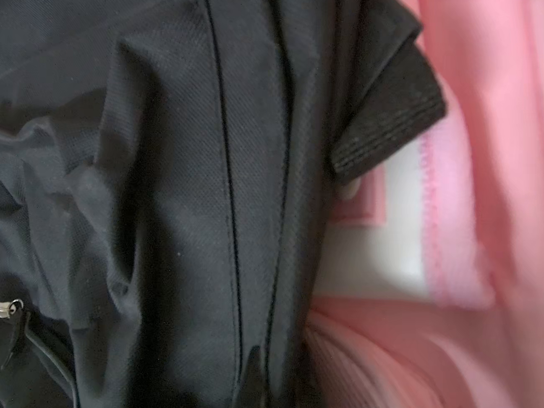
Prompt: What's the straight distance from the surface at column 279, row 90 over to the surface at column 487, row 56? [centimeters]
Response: 5

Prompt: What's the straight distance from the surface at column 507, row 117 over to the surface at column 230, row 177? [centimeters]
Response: 8

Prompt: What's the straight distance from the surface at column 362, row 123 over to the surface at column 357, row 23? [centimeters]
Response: 2

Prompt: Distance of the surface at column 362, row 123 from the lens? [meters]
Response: 0.07

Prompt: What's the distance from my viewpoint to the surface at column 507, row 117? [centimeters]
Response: 7

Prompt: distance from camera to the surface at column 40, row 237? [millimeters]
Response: 172

